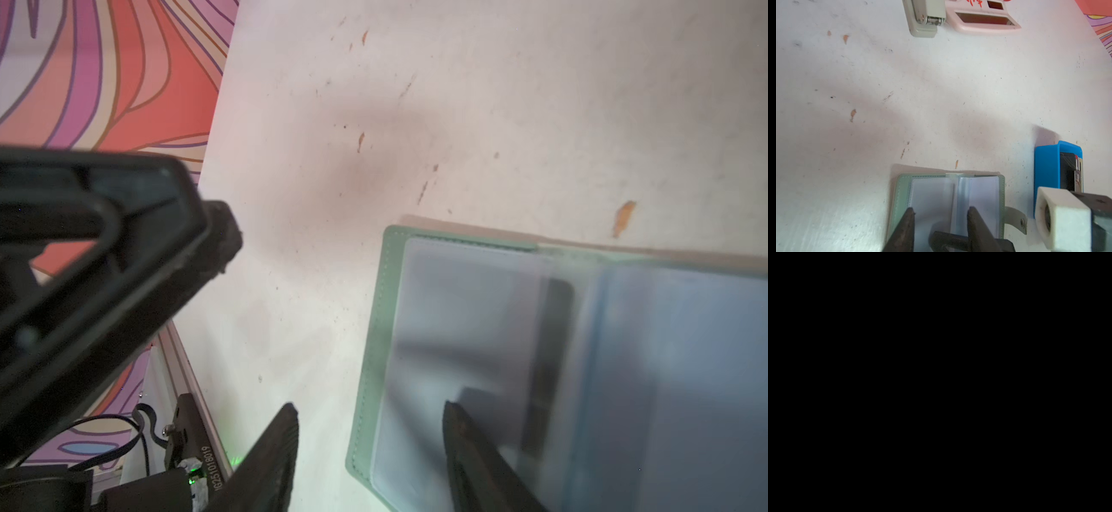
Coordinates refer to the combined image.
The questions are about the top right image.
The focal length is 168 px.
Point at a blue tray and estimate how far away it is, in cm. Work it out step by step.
Pixel: (1046, 172)
Opposite edges: (1034, 176), (1082, 175)
Size in the image = sqrt((1082 - 1034)^2 + (176 - 175)^2) = 48 px
True size: about 7.9 cm
Depth = focal length * true size / size in the image = 168 * 7.9 / 48 = 27.7 cm
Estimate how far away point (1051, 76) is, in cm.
35.3
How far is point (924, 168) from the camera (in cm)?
17.8
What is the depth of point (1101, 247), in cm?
9.5
